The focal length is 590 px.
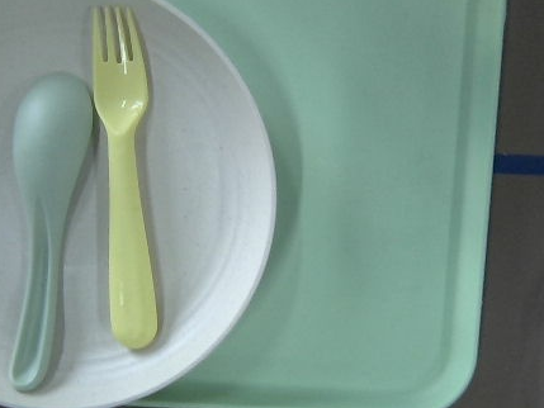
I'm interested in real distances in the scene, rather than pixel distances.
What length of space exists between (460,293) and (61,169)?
0.670ft

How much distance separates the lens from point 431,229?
29.9cm

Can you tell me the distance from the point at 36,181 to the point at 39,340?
7.9cm

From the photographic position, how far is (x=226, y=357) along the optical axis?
29.7cm

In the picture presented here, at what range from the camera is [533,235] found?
30.2 cm

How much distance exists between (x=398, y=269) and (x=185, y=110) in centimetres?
13.3

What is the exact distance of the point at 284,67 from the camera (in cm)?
29.8

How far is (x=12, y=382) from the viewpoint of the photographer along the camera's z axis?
10.96 inches

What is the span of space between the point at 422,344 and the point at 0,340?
0.702 ft

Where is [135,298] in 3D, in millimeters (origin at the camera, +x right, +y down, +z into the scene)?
(-67, 46, 285)

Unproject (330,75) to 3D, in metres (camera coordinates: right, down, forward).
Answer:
(0.029, -0.064, 0.299)

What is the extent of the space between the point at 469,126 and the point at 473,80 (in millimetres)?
23

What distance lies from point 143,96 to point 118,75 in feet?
0.052

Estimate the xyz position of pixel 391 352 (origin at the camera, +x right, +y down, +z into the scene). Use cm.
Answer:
(6.1, 7.6, 29.8)

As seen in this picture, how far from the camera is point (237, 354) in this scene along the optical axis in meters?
0.297

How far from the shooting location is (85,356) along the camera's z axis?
11.50 inches

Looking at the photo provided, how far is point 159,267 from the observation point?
0.968 ft

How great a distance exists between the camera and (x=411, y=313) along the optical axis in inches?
11.73
